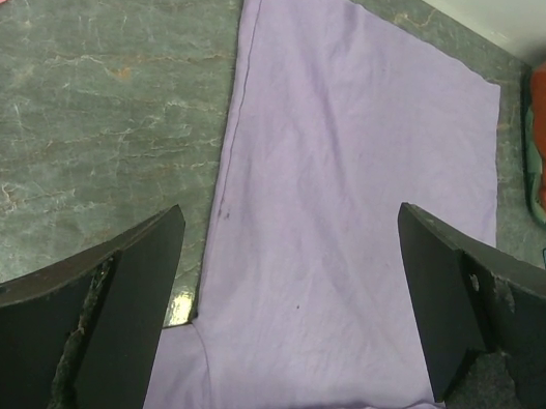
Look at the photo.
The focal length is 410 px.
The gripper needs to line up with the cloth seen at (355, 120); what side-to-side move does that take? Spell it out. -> right: eight centimetres
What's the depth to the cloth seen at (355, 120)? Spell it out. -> fifty-two centimetres
